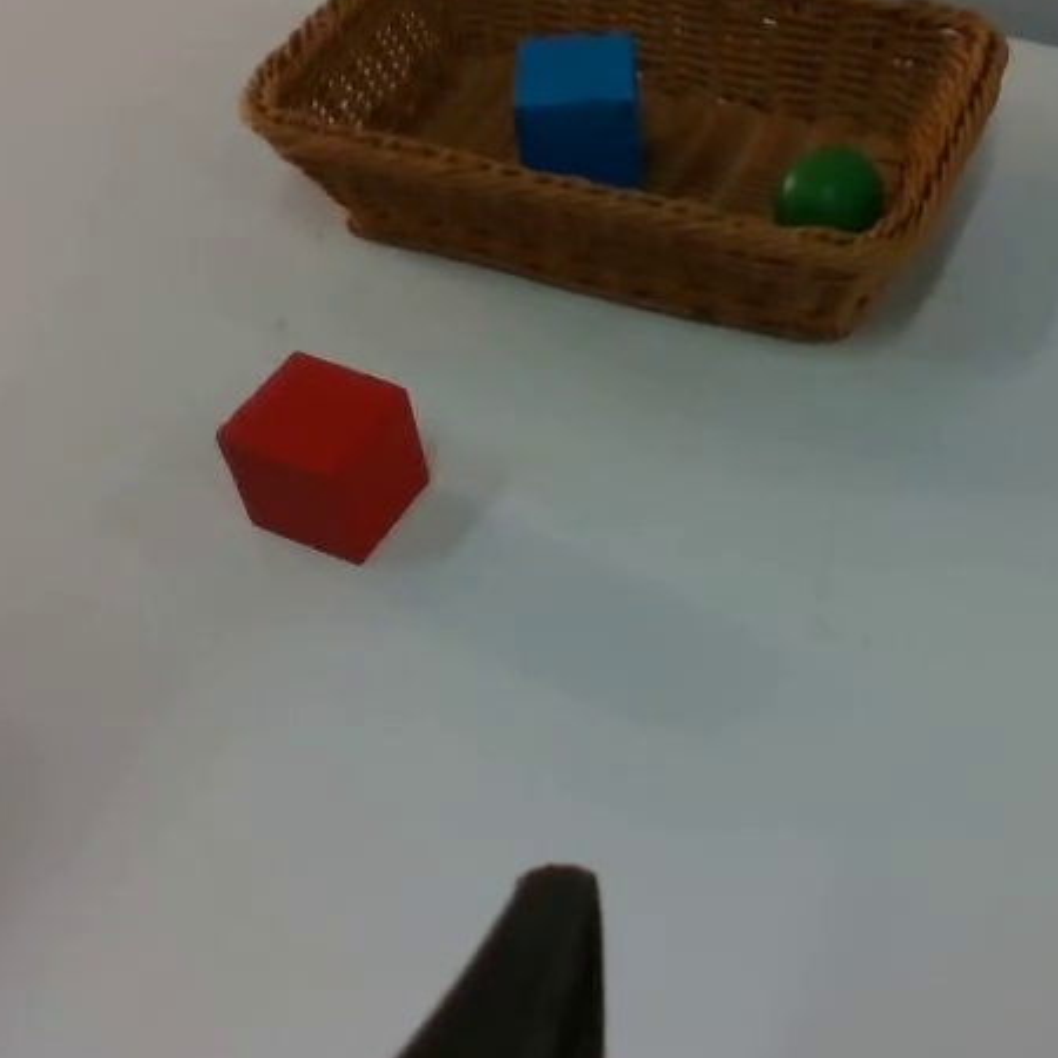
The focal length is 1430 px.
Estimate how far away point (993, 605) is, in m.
0.498
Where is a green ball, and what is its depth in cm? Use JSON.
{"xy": [828, 186], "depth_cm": 57.0}
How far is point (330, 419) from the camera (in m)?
0.497
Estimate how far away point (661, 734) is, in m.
0.470
